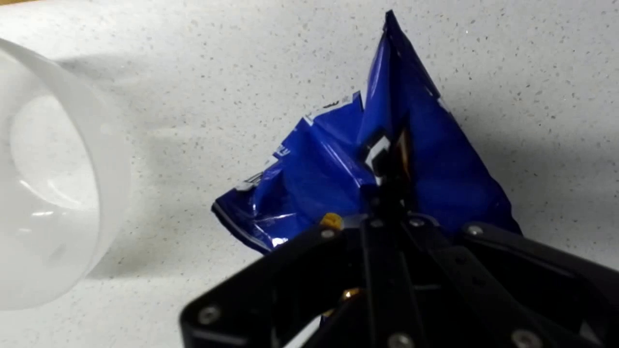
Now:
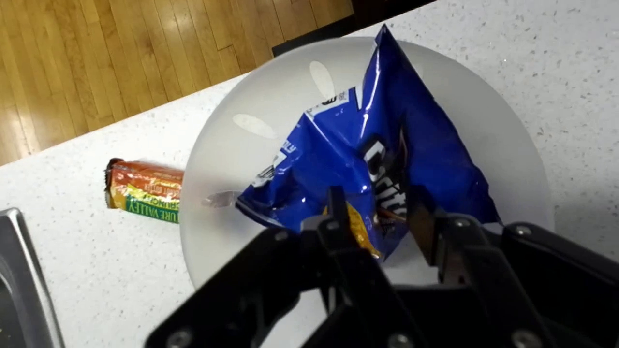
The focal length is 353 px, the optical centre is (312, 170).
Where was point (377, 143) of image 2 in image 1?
moved
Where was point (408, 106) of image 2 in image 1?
moved
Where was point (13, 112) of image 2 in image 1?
out of view
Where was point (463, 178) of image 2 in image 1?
moved
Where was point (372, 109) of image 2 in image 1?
moved
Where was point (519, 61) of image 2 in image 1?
[192, 61]
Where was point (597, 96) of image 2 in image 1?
[246, 106]
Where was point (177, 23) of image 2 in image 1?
out of view
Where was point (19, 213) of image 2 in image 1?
out of view
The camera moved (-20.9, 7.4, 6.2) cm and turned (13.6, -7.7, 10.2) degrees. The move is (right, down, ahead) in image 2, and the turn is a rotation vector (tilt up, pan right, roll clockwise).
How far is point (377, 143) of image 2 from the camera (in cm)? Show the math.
Same point in image 1: it moved, so can't triangulate
Estimated depth ~ 15.0 cm
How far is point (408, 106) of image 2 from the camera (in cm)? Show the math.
Same point in image 1: it moved, so can't triangulate
Estimated depth ~ 14.9 cm
